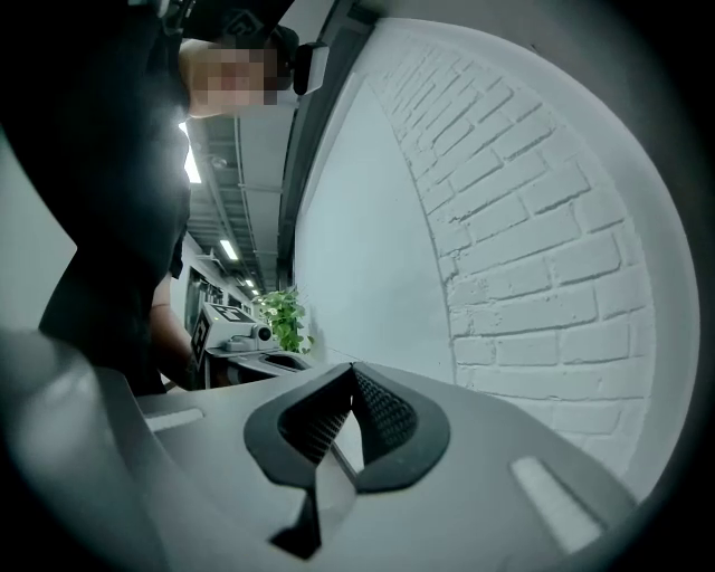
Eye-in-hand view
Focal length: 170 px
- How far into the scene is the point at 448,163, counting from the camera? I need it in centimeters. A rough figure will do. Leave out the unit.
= 33
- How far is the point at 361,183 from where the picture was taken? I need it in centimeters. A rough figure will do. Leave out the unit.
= 72
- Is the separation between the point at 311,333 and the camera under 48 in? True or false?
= False
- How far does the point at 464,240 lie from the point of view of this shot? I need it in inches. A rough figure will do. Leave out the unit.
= 13
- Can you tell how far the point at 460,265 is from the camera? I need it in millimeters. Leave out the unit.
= 336
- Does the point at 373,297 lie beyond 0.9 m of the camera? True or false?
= False
